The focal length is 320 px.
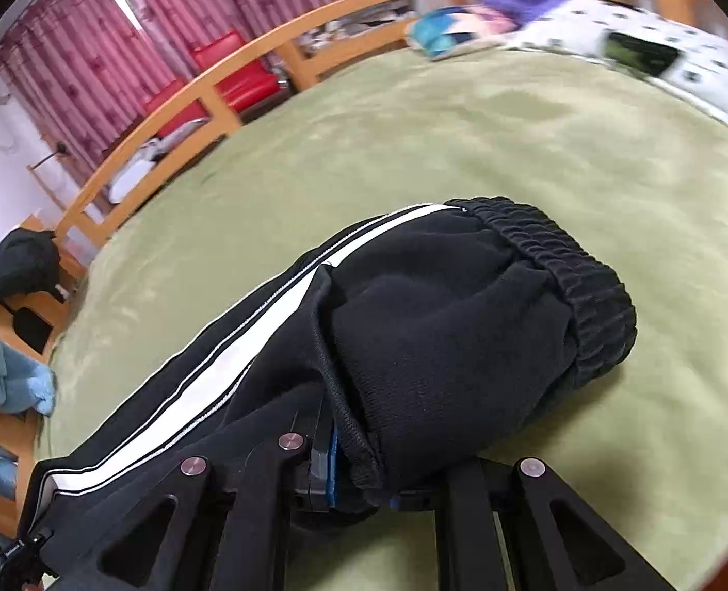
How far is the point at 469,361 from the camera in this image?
8.8 cm

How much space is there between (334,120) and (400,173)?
321 mm

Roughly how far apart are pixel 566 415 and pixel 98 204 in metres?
2.949

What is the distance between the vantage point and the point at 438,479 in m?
0.072

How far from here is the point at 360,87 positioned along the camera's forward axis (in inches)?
26.93

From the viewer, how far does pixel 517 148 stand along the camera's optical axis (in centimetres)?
30.8

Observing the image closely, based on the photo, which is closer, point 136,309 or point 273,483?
point 273,483

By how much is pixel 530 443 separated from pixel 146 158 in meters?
2.177

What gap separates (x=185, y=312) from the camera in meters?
0.388

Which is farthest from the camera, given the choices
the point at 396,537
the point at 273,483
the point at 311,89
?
the point at 311,89

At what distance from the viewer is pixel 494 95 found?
41.5cm

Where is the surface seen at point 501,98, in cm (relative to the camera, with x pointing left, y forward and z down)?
(-21.8, 40.0, -31.2)

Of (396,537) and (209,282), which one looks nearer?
(396,537)

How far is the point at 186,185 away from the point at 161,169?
0.651 feet

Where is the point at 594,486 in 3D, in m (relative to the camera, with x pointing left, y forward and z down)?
(-0.126, 0.116, 0.104)

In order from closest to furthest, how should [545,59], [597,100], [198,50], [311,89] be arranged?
[597,100] < [545,59] < [311,89] < [198,50]

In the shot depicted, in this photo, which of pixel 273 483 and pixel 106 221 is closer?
pixel 273 483

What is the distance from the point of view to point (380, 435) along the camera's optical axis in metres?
0.078

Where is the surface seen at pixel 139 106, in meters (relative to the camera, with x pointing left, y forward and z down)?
(1.569, 1.521, -1.329)

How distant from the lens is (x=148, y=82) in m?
1.440

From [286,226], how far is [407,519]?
1.163 feet

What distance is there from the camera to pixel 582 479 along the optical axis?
0.400ft

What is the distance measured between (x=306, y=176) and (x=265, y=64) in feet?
5.843
